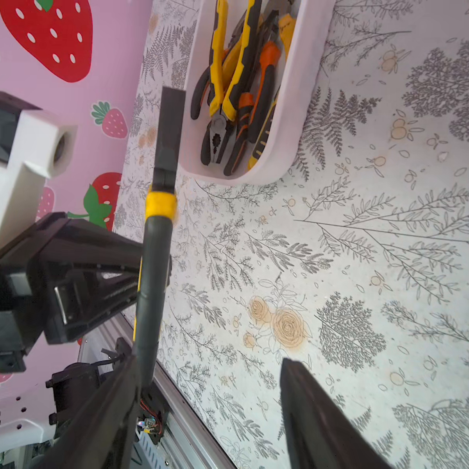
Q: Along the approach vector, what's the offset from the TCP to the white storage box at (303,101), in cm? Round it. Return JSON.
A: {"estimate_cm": 23}
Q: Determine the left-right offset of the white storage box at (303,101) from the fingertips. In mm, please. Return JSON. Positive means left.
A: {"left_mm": -96}
